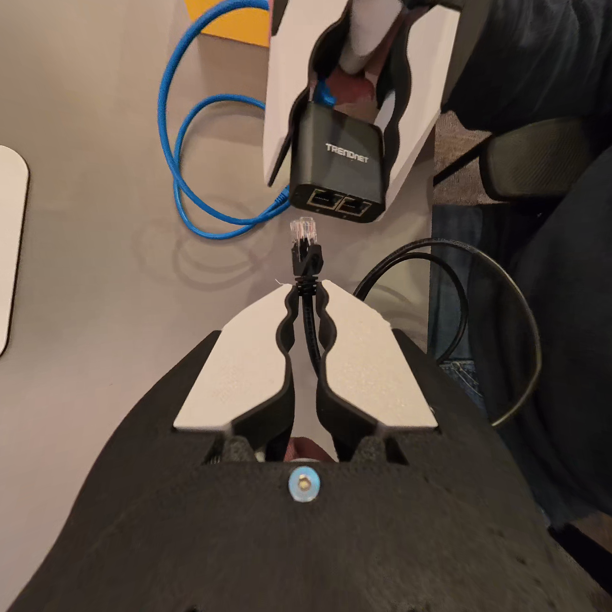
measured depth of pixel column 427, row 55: 5.2 inches
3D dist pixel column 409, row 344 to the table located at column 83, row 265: 13.0 inches
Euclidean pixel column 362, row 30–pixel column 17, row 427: 17.2 inches
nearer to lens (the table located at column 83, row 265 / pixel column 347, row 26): pixel column 347, row 26
